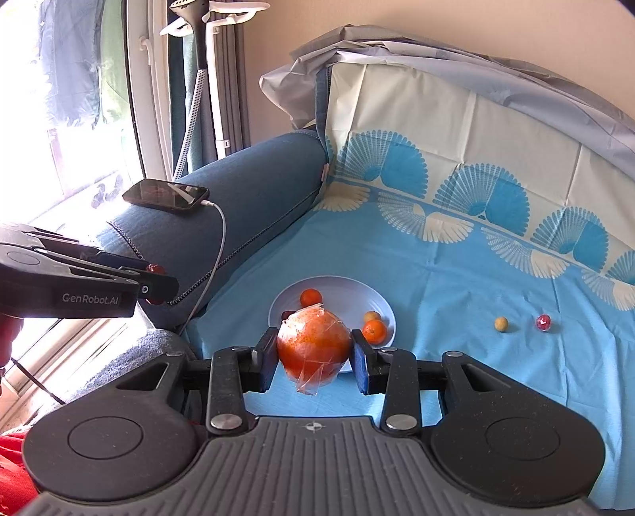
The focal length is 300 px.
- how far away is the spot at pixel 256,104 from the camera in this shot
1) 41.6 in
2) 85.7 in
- 1
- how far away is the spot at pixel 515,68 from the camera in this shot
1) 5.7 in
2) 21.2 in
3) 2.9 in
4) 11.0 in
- 2
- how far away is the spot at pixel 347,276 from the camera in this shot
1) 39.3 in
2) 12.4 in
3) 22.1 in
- 3
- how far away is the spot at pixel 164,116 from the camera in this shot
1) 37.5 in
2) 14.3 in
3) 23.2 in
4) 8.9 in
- 1
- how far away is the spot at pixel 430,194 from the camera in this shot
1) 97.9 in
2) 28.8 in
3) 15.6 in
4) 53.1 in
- 2
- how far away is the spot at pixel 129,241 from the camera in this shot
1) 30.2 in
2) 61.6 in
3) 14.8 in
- 3
